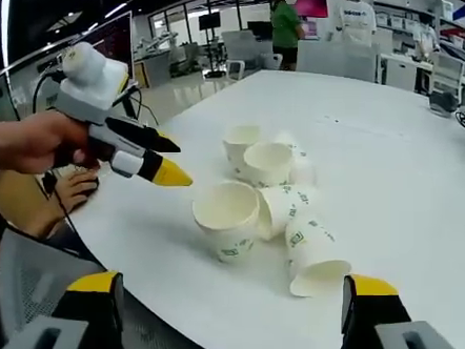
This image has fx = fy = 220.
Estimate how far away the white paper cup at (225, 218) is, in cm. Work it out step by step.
Physical size ≈ 9.6 cm
Edge pixels: (225, 183), (225, 261)
Apparent size = 261 − 183 = 78 px
Distance from the camera = focal length × physical size / apparent size = 220 × 9.6 / 78 = 27.1 cm
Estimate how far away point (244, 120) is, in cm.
63.2
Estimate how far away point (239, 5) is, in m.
3.927
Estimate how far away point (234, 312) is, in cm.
21.6
